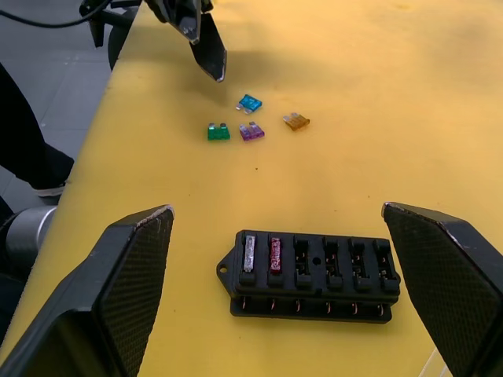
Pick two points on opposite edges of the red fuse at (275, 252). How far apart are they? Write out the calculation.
Physical size ≈ 2.2 cm
Endpoints: (275, 238), (275, 273)
Apparent size = 273 − 238 = 35 px
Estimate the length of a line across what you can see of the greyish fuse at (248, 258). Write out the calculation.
Physical size ≈ 2.3 cm
Endpoints: (247, 272), (250, 236)
Apparent size = √((250 − 247)² + (272 − 236)²) = 36 px
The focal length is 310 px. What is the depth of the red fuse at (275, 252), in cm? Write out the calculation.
Distance from the camera = focal length × physical size / apparent size = 310 × 2.2 / 35 = 19.5 cm
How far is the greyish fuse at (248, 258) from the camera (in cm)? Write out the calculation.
Distance from the camera = focal length × physical size / apparent size = 310 × 2.3 / 36 = 19.8 cm
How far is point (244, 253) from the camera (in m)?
0.190
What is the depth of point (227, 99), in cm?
31.1
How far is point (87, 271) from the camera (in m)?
0.062
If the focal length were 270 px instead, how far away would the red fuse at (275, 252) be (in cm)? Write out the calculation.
Distance from the camera = focal length × physical size / apparent size = 270 × 2.2 / 35 = 17.0 cm
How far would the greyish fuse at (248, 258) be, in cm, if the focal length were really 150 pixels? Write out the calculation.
Distance from the camera = focal length × physical size / apparent size = 150 × 2.3 / 36 = 9.6 cm
